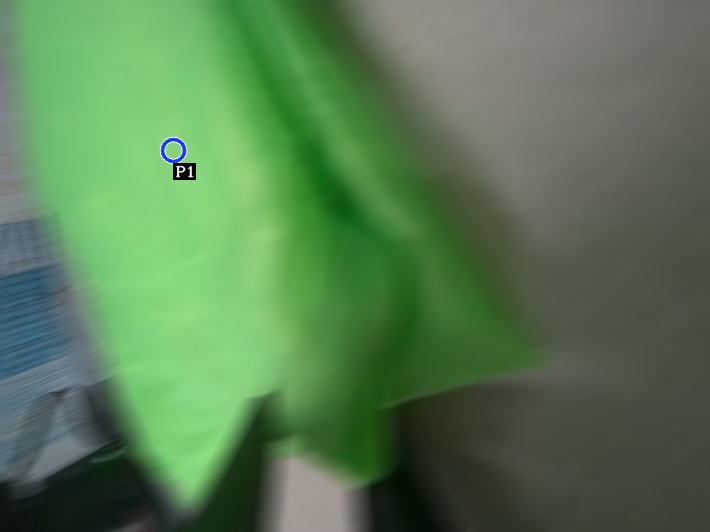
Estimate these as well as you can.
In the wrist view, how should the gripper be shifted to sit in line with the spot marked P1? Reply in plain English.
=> Move 4.0 cm left and 6.0 cm up.
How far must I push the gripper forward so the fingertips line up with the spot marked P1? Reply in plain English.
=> Approximately 3.1 cm.
